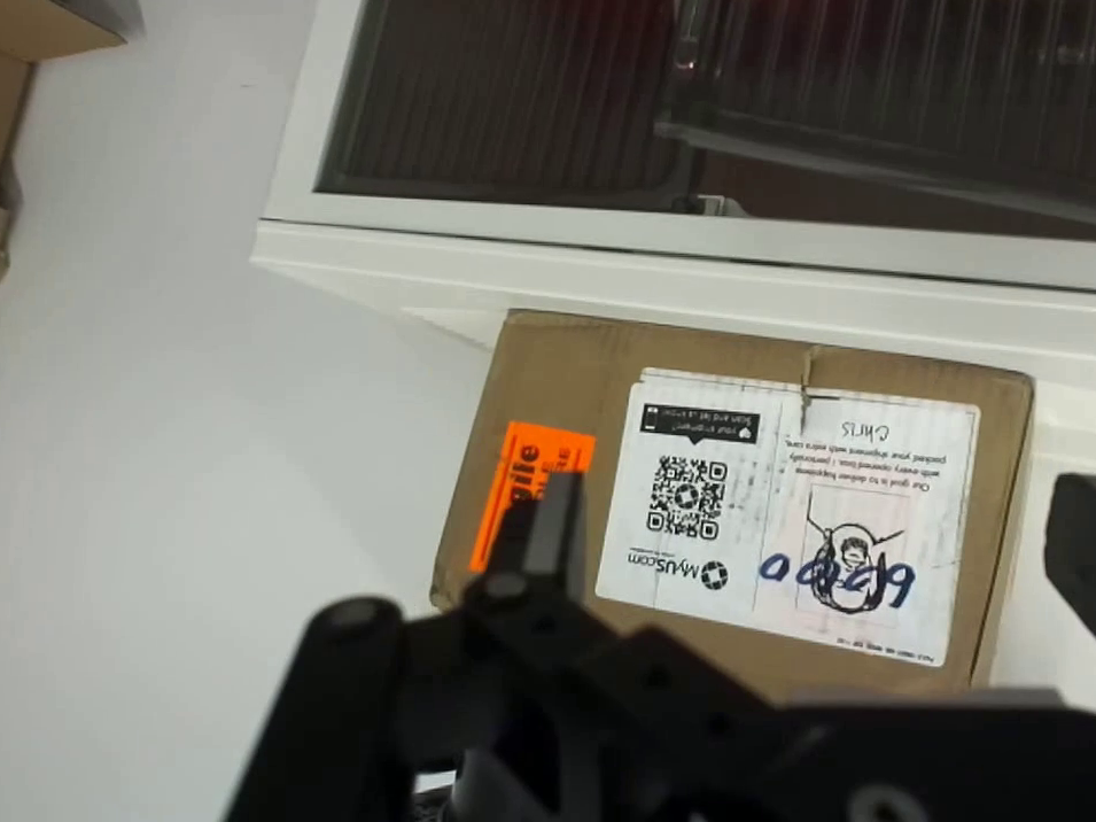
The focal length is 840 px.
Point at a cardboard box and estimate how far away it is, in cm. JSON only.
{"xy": [574, 361], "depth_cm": 39.6}
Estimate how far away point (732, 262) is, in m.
0.304
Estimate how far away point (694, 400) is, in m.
0.373
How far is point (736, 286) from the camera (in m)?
0.300
